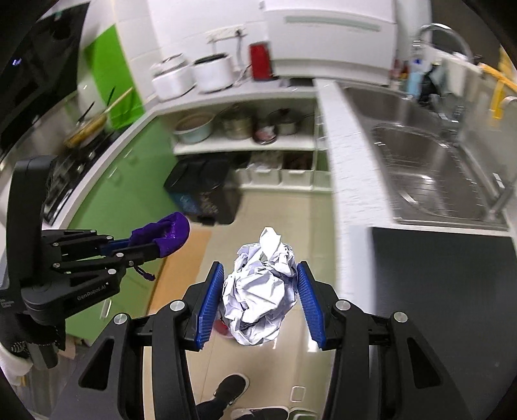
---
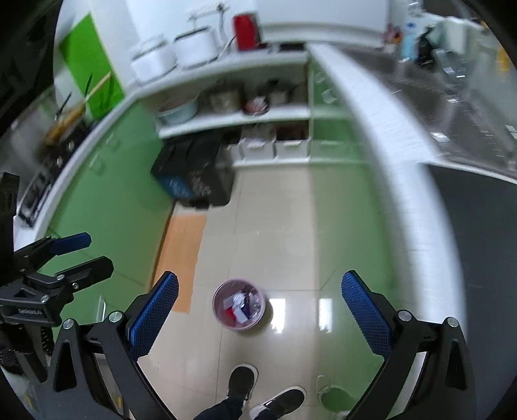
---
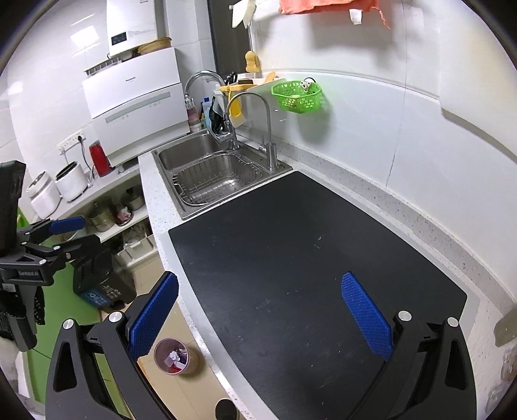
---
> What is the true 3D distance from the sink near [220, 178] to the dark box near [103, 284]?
approx. 104.8 centimetres
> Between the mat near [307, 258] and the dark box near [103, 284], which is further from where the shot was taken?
the dark box
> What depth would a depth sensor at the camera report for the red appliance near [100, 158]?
approx. 94.1 centimetres
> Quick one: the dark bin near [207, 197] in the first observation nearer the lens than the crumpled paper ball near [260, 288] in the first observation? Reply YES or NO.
NO
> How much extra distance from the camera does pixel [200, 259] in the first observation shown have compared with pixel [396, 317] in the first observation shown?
approx. 113.9 centimetres
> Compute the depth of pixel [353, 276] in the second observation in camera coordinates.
approx. 10.3 centimetres
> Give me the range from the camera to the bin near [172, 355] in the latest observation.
approx. 85.3 centimetres
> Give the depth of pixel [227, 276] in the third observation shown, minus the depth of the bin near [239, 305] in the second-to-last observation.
-45.4 centimetres
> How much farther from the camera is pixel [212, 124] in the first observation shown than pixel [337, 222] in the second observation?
72.1 centimetres
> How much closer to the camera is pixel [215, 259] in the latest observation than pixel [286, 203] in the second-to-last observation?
74.8 centimetres
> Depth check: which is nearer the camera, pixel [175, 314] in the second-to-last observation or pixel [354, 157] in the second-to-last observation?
pixel [354, 157] in the second-to-last observation
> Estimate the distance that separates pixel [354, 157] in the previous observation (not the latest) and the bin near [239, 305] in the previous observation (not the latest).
approx. 77.5 centimetres
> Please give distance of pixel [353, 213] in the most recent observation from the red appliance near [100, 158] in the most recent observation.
approx. 142.7 centimetres
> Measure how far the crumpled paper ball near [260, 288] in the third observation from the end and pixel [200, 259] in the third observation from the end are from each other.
approx. 118.3 centimetres
